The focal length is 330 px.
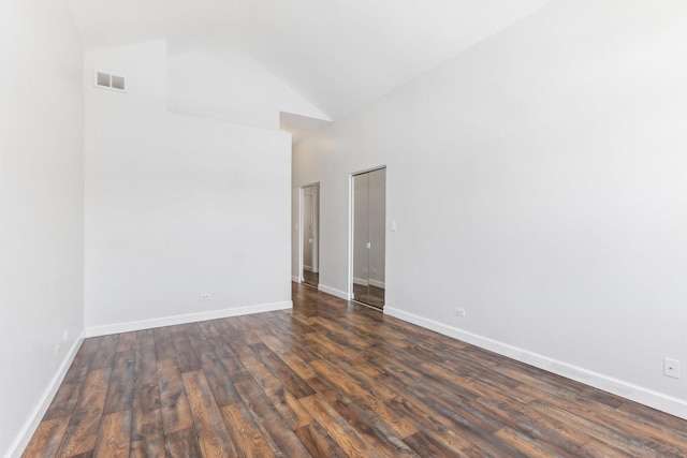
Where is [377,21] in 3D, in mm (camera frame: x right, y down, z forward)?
(362, -2216, 3490)

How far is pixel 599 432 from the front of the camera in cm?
194

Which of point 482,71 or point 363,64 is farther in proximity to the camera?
point 363,64

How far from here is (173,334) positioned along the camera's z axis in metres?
3.69

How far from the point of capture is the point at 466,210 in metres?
3.48

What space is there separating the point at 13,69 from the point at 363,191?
408cm

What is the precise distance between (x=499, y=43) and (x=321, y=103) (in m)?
3.01

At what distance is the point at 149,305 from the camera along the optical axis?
3.92 meters

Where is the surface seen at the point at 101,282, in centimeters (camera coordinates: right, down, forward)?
(-272, 60, 367)

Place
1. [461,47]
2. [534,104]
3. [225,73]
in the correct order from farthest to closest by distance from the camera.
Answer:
[225,73] > [461,47] > [534,104]

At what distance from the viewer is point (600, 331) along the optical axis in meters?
2.50

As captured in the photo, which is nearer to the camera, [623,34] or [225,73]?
[623,34]

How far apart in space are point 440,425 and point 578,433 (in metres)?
0.80

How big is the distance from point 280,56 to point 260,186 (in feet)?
6.42

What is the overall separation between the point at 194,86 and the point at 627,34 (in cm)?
508

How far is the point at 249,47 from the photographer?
491 cm

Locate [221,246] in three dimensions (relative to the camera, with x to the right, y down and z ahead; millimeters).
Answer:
(-1635, 230, 4379)

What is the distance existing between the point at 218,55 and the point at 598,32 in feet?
15.7

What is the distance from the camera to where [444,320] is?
3721mm

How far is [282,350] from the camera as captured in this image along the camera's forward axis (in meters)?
3.19

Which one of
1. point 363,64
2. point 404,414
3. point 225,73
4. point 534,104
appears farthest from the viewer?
point 225,73

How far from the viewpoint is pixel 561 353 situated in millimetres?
2717
